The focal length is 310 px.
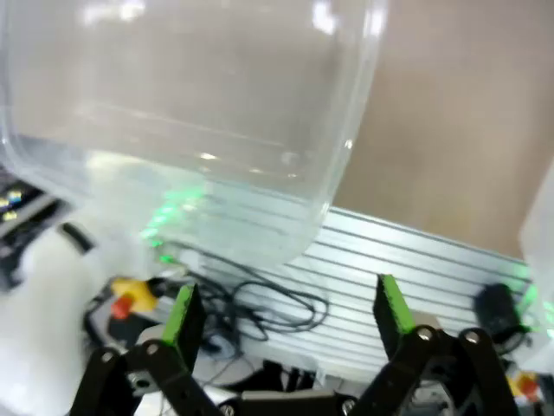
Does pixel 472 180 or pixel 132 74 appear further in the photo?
pixel 132 74

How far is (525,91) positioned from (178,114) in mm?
315

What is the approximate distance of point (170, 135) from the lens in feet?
0.953

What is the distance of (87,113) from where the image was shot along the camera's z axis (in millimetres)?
302

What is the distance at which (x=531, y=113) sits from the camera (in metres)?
0.193

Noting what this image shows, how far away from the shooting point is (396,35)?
201 millimetres

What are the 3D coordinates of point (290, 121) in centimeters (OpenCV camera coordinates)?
(1.1, -7.8, 25.6)

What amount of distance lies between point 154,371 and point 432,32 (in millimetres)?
268

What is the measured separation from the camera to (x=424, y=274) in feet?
1.522

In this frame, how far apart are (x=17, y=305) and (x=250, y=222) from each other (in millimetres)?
351

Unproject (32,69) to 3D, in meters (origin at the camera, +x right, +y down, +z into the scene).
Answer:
(-0.328, -0.193, 0.292)

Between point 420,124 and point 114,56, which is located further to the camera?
point 114,56

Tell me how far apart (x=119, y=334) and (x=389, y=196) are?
67.8cm

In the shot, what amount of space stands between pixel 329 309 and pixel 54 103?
54.4cm

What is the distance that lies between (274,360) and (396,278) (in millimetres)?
349

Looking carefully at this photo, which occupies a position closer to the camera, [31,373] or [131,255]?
[31,373]

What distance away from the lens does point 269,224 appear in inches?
18.98

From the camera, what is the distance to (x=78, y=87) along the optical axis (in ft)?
0.947

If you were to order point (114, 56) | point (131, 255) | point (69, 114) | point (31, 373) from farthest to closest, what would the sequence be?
point (131, 255)
point (69, 114)
point (114, 56)
point (31, 373)

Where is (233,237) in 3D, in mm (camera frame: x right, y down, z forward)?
(-73, 39, 508)

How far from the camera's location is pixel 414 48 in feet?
0.662

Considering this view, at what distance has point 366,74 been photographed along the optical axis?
222 millimetres

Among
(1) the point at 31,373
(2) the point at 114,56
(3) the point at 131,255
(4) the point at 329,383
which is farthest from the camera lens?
(4) the point at 329,383
